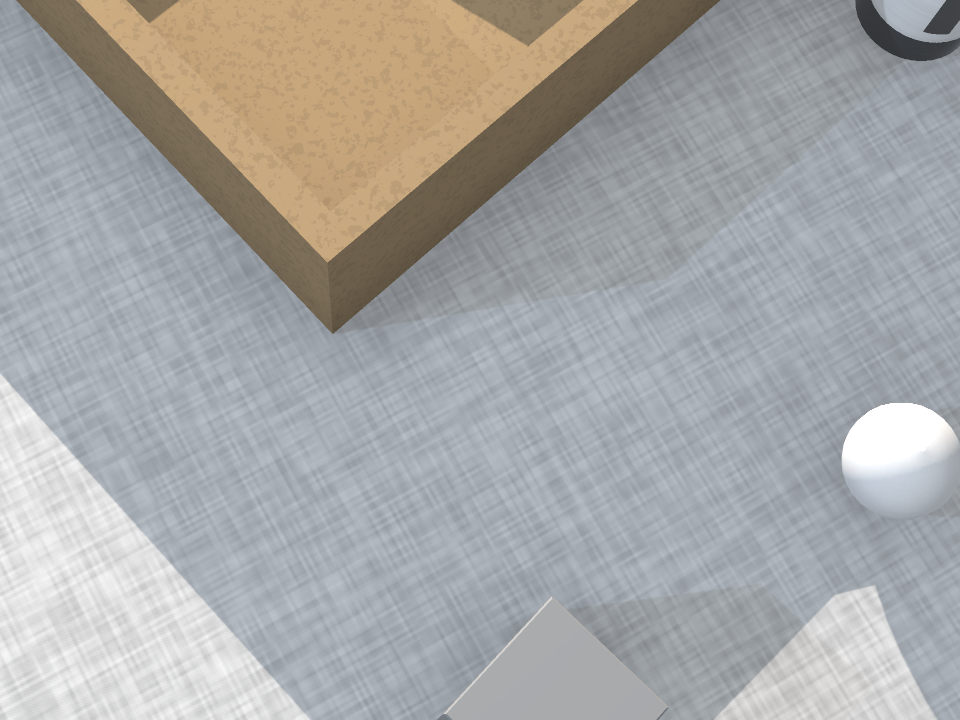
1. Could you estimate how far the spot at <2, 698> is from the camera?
484 mm.
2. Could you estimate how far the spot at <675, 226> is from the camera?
547 mm.
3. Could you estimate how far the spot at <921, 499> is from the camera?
492 mm.
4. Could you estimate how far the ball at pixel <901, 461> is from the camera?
488 mm.
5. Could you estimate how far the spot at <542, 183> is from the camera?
548 mm.
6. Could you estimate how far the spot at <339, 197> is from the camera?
537 mm.
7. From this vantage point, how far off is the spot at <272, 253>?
509 mm.
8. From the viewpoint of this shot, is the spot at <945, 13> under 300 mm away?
No.
